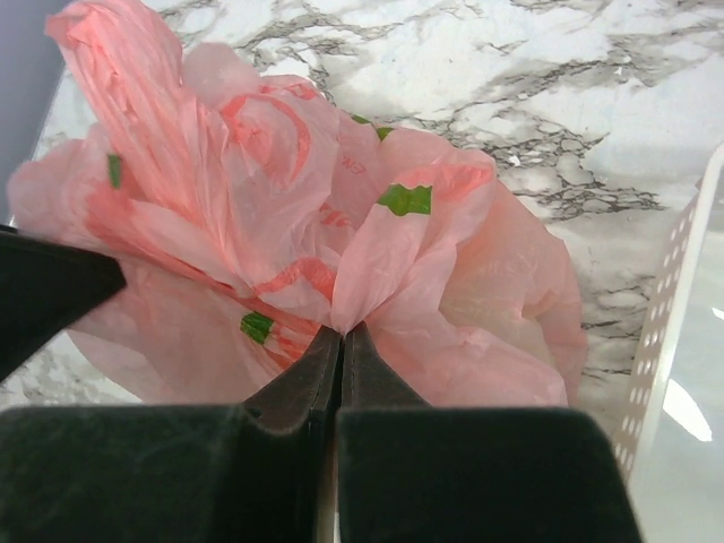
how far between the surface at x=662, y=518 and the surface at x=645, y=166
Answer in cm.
They're about 19.8 centimetres apart.
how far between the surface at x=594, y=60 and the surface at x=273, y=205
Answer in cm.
They're about 26.5 centimetres apart.
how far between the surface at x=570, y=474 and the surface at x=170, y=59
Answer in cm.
They're about 16.3 centimetres apart.
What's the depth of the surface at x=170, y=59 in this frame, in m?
I'd estimate 0.145 metres.
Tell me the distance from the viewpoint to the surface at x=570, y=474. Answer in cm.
3.1 centimetres, roughly.
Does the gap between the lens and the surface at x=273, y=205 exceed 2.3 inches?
Yes
